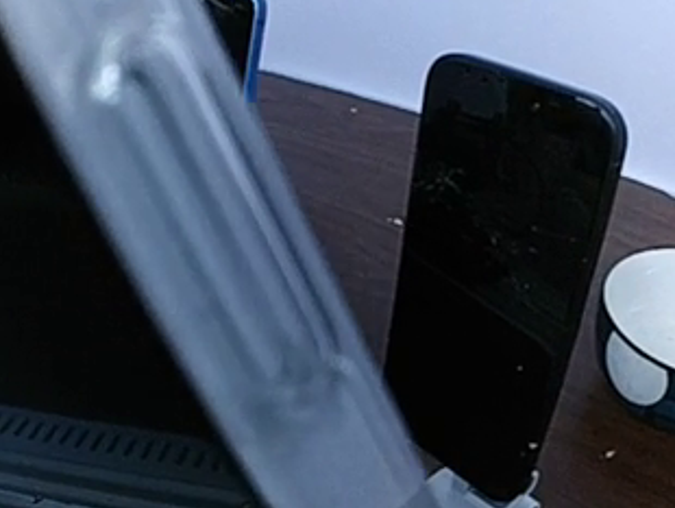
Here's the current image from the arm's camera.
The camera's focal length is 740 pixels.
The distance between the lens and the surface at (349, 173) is 62 cm.
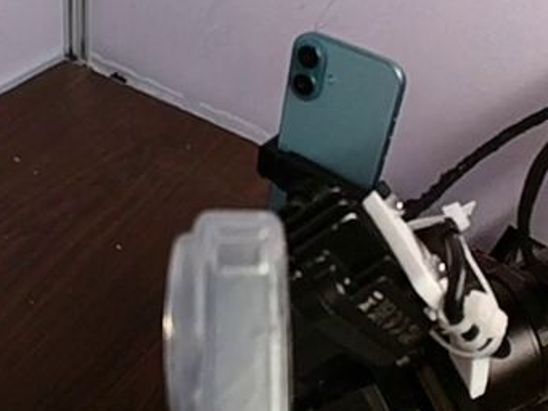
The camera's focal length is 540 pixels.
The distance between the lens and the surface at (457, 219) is 17 cm.
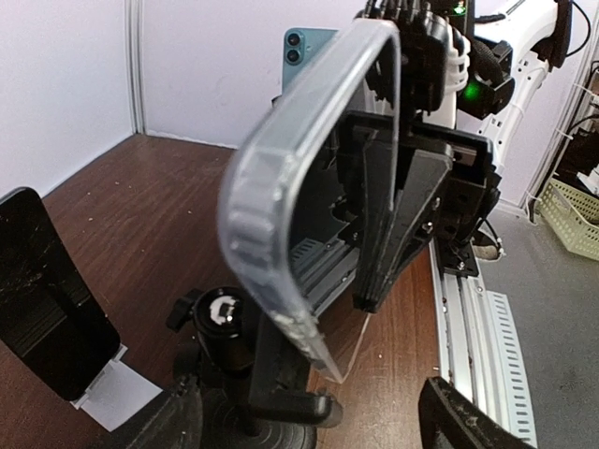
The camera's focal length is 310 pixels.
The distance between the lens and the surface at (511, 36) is 23 cm.
